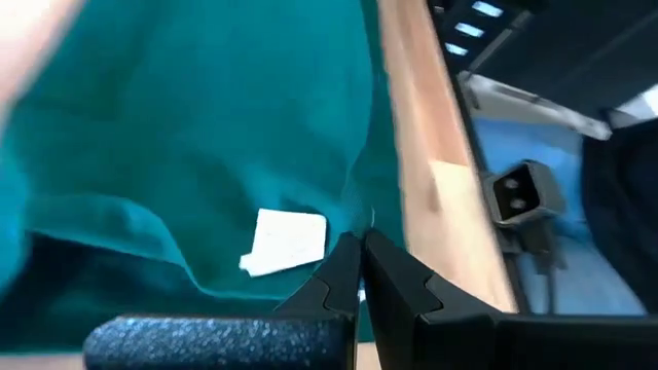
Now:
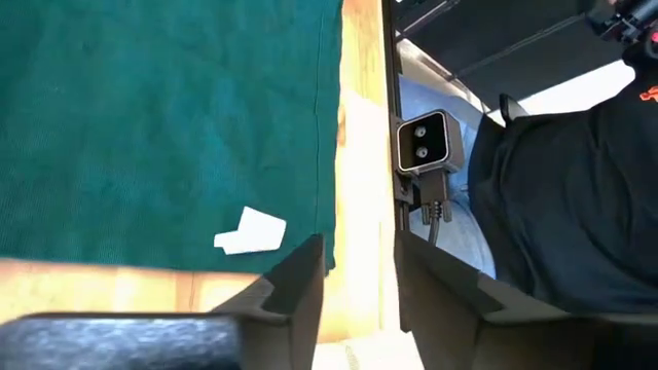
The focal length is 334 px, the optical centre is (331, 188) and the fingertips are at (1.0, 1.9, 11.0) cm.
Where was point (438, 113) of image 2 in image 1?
[525, 164]
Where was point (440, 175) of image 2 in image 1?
[540, 224]
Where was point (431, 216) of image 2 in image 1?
[544, 265]
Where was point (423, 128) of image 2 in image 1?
[512, 180]
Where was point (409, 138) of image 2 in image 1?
[501, 191]
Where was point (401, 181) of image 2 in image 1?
[503, 234]
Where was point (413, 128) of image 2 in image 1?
[503, 181]
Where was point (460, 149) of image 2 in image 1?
[554, 193]
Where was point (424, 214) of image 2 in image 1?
[535, 263]
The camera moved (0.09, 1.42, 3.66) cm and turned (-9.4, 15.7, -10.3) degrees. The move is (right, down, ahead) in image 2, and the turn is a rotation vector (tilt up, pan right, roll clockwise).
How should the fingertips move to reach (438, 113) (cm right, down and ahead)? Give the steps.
Match in image 1: (525, 164)
Lens distortion: small
Corrected for the turn = (525, 164) rotated by (9.4, -15.7, 10.3) degrees = (425, 138)
Parallax in y = 138 - 113 = 25 px
Pixels from centre = 138 - 188 = -50 px
Depth = (focal length * move down - pixels from centre * move ahead) / parallax = (334 * 1.42 - (-50) * 3.66) / 25 = (474.28 - (-183)) / 25 = 657.28 / 25 = 26.3 cm
Right of the camera = (x - centre x) * depth / focal length = (438 - 331) * 26.3 / 334 = 8.4 cm
Down from the camera = (y - centre y) * depth / focal length = (113 - 188) * 26.3 / 334 = -5.9 cm
Offset = (right, down, depth) - fingertips = (8.4, -5.9, 26.3) - (1.0, 1.9, 11.0) = (7.4, -7.8, 15.3) cm
Would the fingertips close on that exact spot? no
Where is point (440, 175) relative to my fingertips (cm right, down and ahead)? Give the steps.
Match in image 1: (540, 224)
Lens distortion: small
Corrected for the turn = (540, 224) rotated by (9.4, -15.7, 10.3) degrees = (424, 193)
Parallax in y = 193 - 175 = 18 px
Pixels from centre = 193 - 188 = 5 px
Depth = (focal length * move down - pixels from centre * move ahead) / parallax = (334 * 1.42 - 5 * 3.66) / 18 = (474.28 - 18.3) / 18 = 455.98 / 18 = 25.3 cm
Right of the camera = (x - centre x) * depth / focal length = (440 - 331) * 25.3 / 334 = 8.3 cm
Down from the camera = (y - centre y) * depth / focal length = (175 - 188) * 25.3 / 334 = -1.0 cm
Offset = (right, down, depth) - fingertips = (8.3, -1.0, 25.3) - (1.0, 1.9, 11.0) = (7.3, -2.9, 14.3) cm
Would the fingertips close on that exact spot? no
